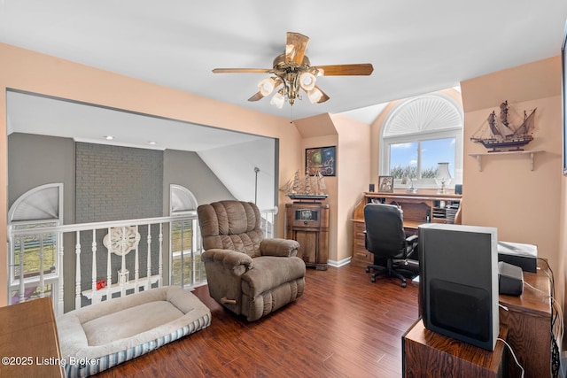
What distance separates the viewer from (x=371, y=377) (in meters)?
1.66

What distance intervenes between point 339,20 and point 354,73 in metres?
0.34

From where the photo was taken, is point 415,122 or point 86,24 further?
point 415,122

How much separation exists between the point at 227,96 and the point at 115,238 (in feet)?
14.4

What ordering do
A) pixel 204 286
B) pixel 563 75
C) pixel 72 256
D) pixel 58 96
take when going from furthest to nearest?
pixel 72 256 > pixel 204 286 > pixel 58 96 > pixel 563 75

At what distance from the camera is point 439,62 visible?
2195 millimetres

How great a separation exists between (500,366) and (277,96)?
6.72 ft

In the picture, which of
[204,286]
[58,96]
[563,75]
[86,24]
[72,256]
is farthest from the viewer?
[72,256]

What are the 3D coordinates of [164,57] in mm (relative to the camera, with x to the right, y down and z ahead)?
(-1021, -1124, 2145)

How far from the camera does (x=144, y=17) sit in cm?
162

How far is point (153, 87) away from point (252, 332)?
8.64 feet

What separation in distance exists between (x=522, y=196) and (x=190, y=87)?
3.51 meters

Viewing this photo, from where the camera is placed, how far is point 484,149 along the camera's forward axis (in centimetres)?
255

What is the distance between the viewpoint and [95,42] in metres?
1.91

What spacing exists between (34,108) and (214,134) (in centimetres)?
245

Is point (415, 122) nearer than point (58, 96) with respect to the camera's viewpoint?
No

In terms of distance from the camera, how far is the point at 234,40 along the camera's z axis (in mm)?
1859

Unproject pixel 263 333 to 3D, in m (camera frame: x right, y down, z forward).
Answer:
(-0.17, 1.24, 2.15)

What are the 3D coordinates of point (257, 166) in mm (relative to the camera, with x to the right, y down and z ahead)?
(-591, -501, 5656)

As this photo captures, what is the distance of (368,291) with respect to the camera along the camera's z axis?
3008 millimetres

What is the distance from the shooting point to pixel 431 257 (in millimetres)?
1156

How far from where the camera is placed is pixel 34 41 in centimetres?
189

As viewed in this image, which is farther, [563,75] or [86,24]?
[86,24]
